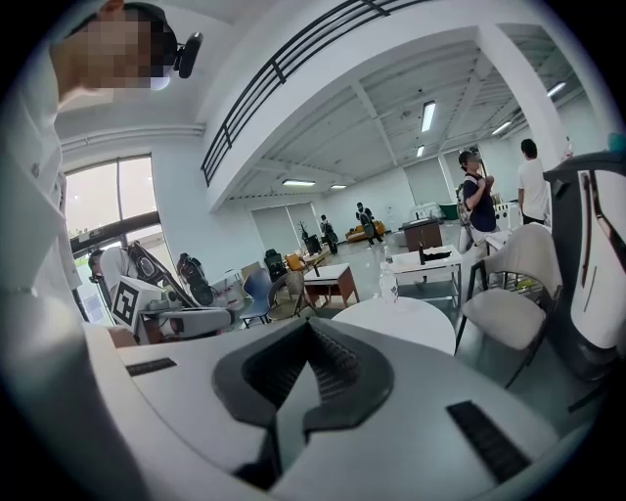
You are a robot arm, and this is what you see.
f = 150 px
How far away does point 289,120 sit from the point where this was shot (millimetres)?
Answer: About 1407 millimetres.
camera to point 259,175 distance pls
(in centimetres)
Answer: About 311.6 centimetres.
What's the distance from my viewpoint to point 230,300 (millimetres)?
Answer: About 2944 millimetres.
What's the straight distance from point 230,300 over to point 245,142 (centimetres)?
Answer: About 310.1 centimetres.
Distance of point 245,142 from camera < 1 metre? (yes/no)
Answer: No.
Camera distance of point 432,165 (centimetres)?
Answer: About 374.8 centimetres.
